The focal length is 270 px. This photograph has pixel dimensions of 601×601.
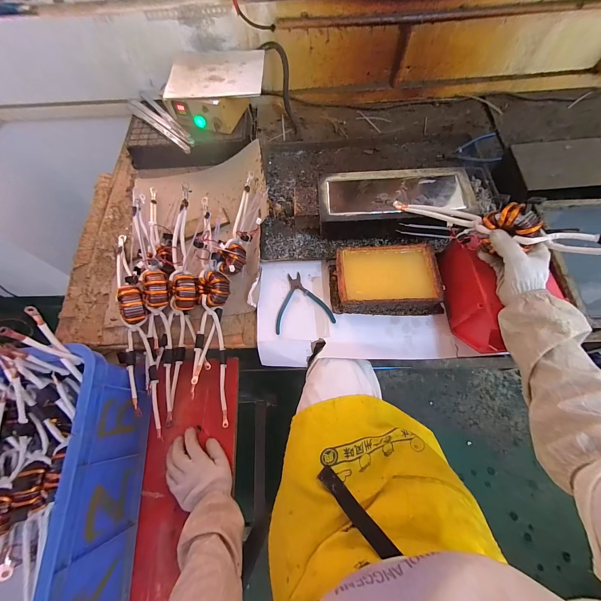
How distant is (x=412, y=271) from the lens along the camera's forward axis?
55.4cm

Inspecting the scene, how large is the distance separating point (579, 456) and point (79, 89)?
171.5 centimetres

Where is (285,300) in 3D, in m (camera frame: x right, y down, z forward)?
(-0.034, 0.000, 0.599)

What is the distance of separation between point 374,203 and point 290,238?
0.212 metres

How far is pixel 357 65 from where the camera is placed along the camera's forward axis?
813mm

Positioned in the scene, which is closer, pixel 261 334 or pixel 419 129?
pixel 261 334

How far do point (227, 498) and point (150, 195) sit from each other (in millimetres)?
751

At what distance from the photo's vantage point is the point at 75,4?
73.5 centimetres

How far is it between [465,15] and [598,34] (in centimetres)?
39.3

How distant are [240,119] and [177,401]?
774mm

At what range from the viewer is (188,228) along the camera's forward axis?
2.294ft

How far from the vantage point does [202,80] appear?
2.340 feet

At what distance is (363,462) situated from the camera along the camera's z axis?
17.31 inches

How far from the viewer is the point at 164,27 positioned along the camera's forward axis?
0.738 metres

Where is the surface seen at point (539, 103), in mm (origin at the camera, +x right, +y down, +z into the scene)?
(776, -638, 868)

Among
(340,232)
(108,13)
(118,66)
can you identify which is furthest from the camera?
(118,66)

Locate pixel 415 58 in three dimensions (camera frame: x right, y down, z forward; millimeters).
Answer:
(340, -716, 792)

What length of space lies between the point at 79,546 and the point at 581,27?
5.193ft

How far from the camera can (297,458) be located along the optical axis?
0.457m

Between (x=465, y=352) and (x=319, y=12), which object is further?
(x=319, y=12)

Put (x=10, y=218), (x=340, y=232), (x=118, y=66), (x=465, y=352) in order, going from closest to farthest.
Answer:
1. (x=465, y=352)
2. (x=340, y=232)
3. (x=118, y=66)
4. (x=10, y=218)

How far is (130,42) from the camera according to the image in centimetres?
76.2

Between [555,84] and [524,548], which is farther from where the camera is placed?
[524,548]
